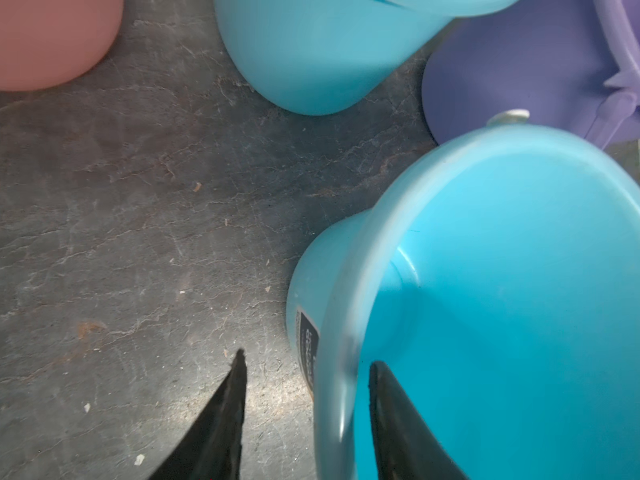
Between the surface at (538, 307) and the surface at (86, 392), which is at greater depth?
surface at (86, 392)
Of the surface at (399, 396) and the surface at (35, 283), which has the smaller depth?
surface at (399, 396)
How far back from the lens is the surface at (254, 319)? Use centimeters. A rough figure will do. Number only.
26
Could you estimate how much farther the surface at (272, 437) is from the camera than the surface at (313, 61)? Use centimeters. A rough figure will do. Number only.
8
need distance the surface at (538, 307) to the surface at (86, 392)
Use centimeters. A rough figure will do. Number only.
33
